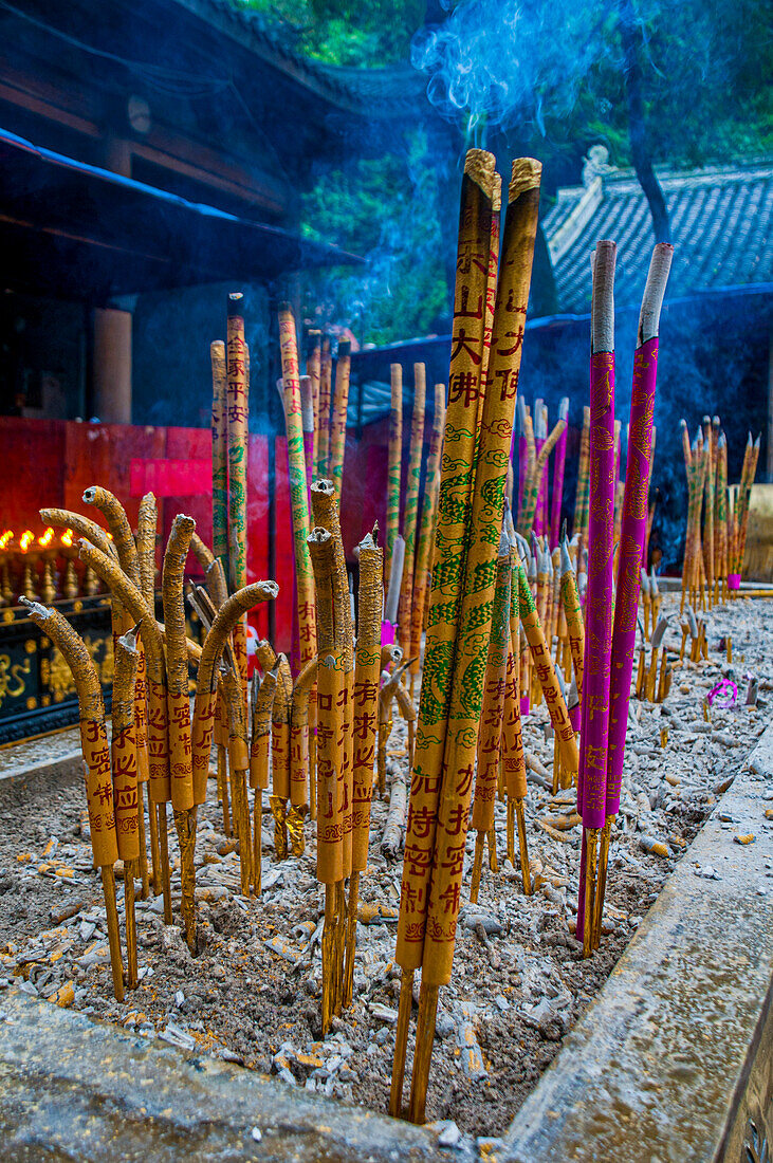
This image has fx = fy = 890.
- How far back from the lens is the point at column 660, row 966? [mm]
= 648
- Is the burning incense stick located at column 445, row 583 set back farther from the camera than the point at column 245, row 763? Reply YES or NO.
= NO.
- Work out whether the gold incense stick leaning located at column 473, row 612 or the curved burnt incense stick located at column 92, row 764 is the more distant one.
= curved burnt incense stick
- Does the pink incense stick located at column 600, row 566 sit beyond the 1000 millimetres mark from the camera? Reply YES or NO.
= NO.
